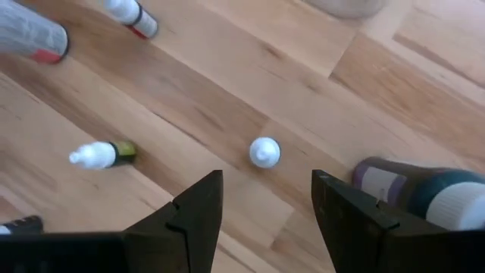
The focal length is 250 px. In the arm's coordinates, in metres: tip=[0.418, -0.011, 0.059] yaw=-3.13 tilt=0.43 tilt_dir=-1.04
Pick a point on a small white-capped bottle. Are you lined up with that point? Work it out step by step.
Small white-capped bottle: at (264, 152)
Where the gripper would land: (280, 165)
Offset right in the image ≈ -0.004 m
Offset up in the image ≈ 0.011 m
Image right, in the arm's axes = (cos(yaw), sin(yaw)) = (cos(-3.13), sin(-3.13)) = (-1.000, -0.012)
Image up, in the arm's axes = (-sin(yaw), cos(yaw)) = (0.012, -1.000)
Move = offset right · image right + offset up · image up = -0.004 · (-1.000, -0.012) + 0.011 · (0.012, -1.000) = (0.004, -0.011) m
New position = tip + move = (0.418, -0.011) + (0.004, -0.011) = (0.422, -0.022) m
Length of the move = √(0.004² + (-0.011)²) = 0.012 m
Lined up (within 0.02 m)? 0.012 < 0.02, so yes
